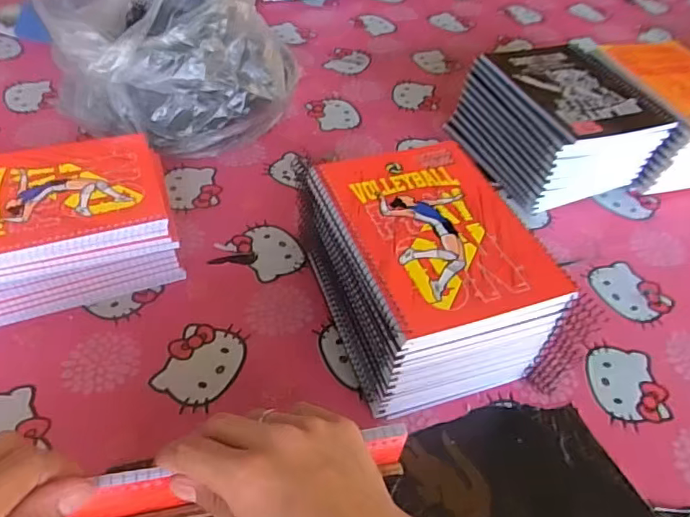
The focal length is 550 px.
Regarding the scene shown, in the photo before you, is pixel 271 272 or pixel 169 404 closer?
pixel 169 404

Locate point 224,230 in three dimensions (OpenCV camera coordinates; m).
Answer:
(-0.139, -0.032, 0.620)

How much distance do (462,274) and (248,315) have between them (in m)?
0.225

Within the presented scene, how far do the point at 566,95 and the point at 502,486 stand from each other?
465 mm

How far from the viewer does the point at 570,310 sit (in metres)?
0.443

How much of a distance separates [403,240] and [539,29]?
2.755 feet

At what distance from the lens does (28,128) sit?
715 mm

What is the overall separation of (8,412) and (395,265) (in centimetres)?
34.9

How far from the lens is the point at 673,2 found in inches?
48.05

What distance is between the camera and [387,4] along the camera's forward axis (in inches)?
43.50

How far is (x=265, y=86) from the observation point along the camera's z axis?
678 mm

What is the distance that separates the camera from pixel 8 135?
27.44 inches

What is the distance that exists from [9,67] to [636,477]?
37.78 inches

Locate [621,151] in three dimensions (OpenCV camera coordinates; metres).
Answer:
(0.332, -0.130, 0.673)

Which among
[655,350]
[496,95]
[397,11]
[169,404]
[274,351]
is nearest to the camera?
[169,404]

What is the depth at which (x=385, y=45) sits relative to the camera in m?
0.971

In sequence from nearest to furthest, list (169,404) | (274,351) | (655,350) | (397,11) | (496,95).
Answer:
(169,404), (274,351), (655,350), (496,95), (397,11)

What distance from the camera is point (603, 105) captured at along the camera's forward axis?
26.25 inches

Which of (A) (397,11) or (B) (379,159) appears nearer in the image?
(B) (379,159)

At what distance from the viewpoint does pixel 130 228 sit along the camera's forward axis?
0.494 metres

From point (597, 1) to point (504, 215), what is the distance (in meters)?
0.987

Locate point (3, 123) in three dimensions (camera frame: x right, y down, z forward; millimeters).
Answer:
(-464, -183, 716)

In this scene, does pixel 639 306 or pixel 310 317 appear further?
pixel 639 306
